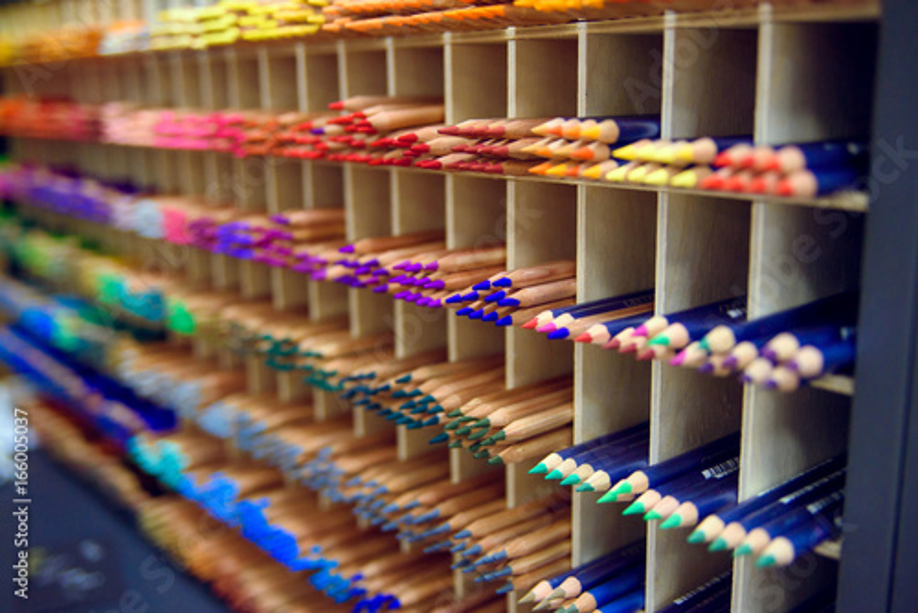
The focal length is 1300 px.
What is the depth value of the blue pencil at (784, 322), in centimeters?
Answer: Estimated at 38 centimeters.
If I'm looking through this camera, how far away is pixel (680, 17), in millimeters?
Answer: Approximately 390 millimeters.
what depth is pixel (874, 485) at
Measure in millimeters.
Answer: Somewhere near 372 millimeters.
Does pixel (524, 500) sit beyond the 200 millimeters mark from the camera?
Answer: Yes.
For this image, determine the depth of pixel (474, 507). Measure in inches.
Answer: Somewhere near 20 inches.
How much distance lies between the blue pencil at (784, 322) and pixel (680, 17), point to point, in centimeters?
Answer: Looks like 10 centimeters.
